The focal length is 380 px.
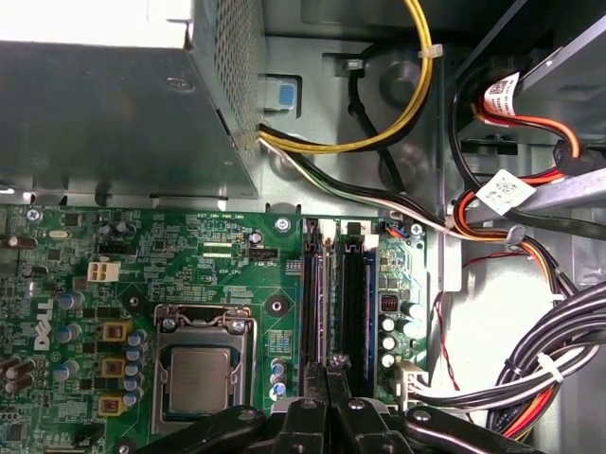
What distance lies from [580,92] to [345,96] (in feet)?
0.379

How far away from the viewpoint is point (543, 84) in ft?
0.480

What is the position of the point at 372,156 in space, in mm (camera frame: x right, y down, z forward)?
(41, -44, 219)

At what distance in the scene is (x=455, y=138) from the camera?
0.151 metres

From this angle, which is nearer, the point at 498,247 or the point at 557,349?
the point at 557,349

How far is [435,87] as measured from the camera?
8.77 inches

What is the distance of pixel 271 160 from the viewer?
8.48 inches

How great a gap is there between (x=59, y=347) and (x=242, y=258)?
0.106 metres

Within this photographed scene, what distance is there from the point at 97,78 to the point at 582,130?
0.223 m

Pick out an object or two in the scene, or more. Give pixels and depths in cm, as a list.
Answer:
- wider dark strip [355,303]: 18.9 cm
- power supply [105,113]: 9.3 cm

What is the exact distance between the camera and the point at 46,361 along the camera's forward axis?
7.60 inches

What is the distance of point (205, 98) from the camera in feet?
0.272

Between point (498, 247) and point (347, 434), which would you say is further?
point (498, 247)

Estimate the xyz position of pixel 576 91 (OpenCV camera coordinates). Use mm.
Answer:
(111, -57, 151)

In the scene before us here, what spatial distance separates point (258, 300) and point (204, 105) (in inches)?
5.14

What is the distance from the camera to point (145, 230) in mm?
201

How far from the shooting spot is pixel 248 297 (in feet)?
0.655
